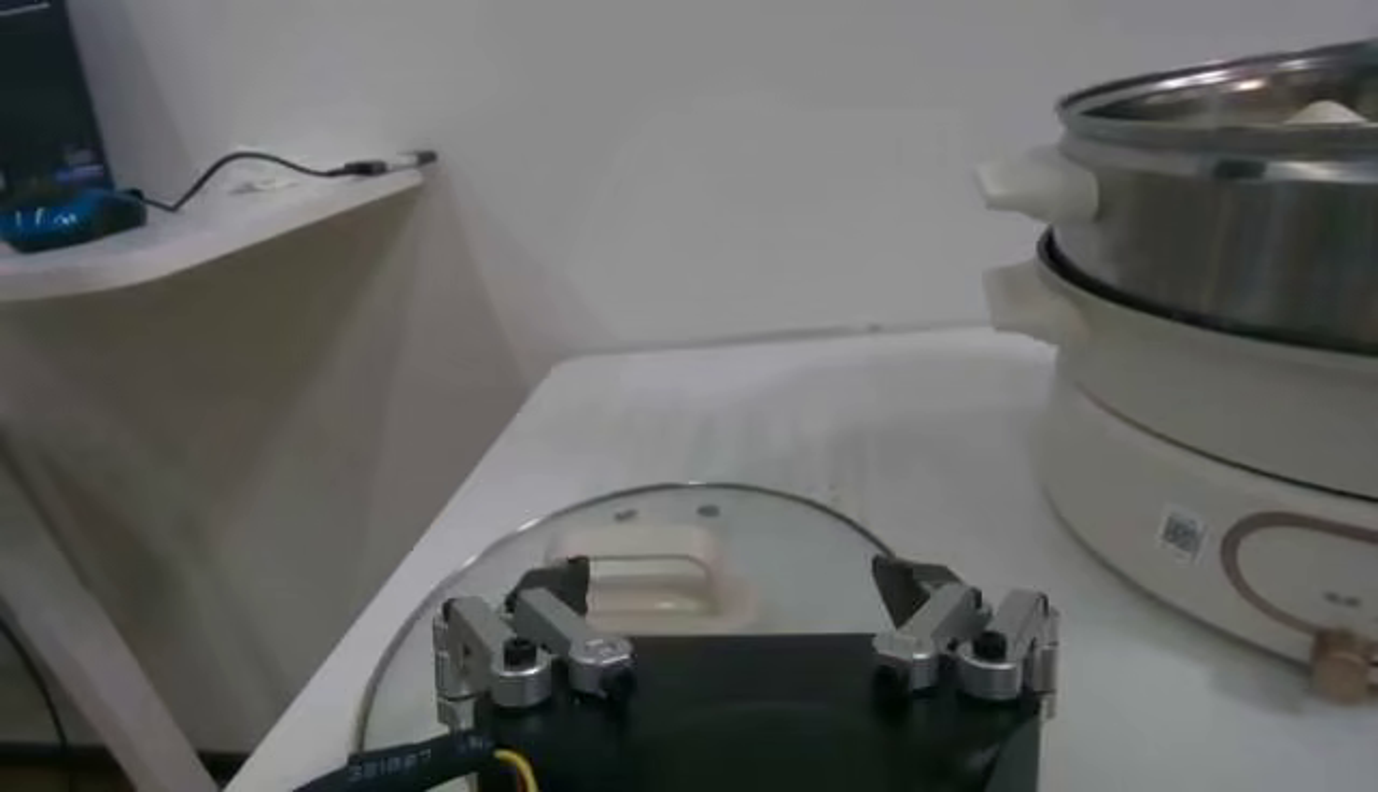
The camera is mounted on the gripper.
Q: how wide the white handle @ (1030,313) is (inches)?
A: 1.5 in.
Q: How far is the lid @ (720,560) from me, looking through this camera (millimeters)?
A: 329 mm.
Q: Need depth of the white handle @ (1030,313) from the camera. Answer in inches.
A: 13.5 in.
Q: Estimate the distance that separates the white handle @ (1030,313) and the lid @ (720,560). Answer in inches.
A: 7.6 in.
